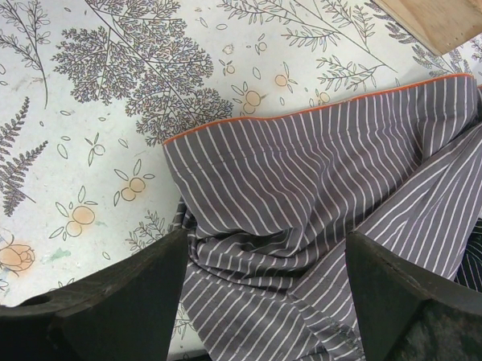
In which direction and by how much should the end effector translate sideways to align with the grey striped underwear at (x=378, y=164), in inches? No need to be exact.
3 inches to the right
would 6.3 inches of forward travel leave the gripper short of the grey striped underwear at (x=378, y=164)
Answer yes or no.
no
